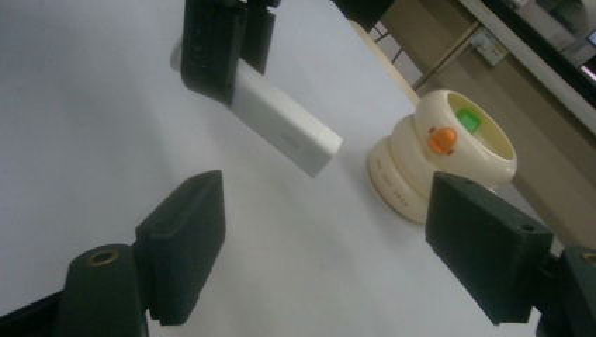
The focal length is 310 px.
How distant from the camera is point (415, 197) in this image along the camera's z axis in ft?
0.91

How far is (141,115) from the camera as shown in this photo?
0.718 feet

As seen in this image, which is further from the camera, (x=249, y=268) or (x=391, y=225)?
(x=391, y=225)

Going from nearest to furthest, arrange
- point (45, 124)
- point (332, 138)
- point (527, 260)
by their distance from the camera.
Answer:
1. point (527, 260)
2. point (332, 138)
3. point (45, 124)

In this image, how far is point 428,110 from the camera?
25.8cm

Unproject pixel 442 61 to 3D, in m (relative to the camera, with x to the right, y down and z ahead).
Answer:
(0.758, -0.564, 1.594)

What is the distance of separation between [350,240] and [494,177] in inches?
5.05

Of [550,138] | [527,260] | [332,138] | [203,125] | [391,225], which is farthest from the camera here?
[550,138]

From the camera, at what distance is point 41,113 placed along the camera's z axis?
7.26 inches

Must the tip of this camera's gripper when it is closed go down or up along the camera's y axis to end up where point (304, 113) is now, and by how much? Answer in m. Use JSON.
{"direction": "up", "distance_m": 0.034}

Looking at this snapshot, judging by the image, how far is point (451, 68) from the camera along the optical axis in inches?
62.53

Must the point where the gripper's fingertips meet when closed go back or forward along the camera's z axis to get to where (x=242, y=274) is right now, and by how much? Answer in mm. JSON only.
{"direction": "forward", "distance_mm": 76}

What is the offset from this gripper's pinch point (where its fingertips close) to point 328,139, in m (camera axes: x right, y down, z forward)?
(0.006, -0.020, 0.035)

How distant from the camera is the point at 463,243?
8.4cm

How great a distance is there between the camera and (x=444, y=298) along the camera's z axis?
0.868 feet

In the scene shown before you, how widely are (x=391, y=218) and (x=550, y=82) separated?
4.719ft

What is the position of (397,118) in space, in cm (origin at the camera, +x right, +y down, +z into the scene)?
(13.9, -7.0, 42.5)

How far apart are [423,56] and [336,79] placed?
5.062 feet

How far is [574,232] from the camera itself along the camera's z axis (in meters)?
1.34

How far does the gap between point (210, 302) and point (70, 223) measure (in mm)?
84

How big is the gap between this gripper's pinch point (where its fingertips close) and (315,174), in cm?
3.8

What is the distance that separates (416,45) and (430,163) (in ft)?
5.62

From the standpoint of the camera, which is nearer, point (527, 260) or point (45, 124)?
point (527, 260)

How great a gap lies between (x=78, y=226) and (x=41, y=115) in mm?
78

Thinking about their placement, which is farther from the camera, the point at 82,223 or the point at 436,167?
the point at 436,167

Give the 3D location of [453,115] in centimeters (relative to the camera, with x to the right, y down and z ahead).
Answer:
(12.6, -4.3, 24.5)

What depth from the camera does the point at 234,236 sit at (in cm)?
20.0
